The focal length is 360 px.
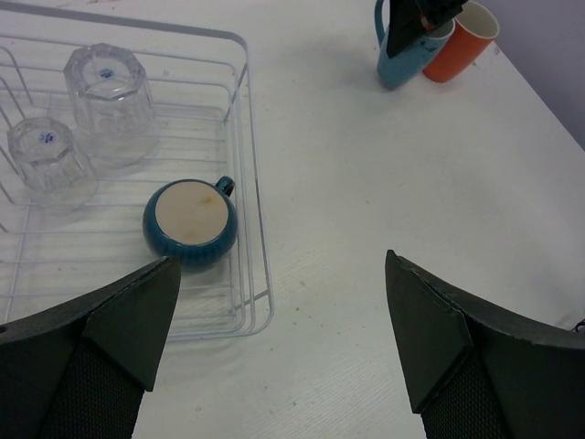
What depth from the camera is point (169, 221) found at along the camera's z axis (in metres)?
0.300

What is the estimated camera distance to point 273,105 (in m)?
0.490

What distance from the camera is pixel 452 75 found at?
1.929ft

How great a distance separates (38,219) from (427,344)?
39.3cm

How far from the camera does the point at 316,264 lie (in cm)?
41.2

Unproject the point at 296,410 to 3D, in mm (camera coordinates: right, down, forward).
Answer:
(-2, 183, 345)

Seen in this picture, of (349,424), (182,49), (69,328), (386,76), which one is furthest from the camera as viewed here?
(386,76)

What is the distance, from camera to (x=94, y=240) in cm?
36.0

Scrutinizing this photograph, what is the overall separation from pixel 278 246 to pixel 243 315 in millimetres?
94

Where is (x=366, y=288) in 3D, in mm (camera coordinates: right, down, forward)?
(79, 77, 415)

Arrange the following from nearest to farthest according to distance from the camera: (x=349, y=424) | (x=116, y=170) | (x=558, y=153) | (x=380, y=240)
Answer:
1. (x=349, y=424)
2. (x=116, y=170)
3. (x=380, y=240)
4. (x=558, y=153)

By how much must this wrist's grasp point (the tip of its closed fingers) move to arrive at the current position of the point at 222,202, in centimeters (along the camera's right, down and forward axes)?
(-6.0, -4.2, 17.4)

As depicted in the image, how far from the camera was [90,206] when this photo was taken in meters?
0.373

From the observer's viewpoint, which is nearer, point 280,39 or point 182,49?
point 182,49

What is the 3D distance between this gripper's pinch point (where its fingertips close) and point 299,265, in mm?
258

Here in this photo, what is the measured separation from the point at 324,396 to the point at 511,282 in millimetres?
301

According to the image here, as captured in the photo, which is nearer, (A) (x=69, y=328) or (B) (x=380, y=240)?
(A) (x=69, y=328)

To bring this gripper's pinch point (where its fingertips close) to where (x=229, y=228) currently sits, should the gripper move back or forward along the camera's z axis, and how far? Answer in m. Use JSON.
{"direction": "forward", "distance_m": 0.170}

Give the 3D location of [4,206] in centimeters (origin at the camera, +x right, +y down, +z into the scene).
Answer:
(-29.4, -1.6, 35.2)

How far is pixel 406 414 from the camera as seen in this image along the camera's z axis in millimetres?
369

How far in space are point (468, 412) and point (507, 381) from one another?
0.068 feet

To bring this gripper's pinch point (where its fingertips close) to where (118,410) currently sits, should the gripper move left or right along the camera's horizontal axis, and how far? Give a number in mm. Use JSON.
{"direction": "left", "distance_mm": 42}

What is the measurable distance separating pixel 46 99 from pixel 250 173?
0.822 feet

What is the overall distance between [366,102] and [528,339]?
52.1 cm

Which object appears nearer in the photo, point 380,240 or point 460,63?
point 380,240

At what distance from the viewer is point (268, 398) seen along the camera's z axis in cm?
34.3

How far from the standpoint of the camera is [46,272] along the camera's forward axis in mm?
337
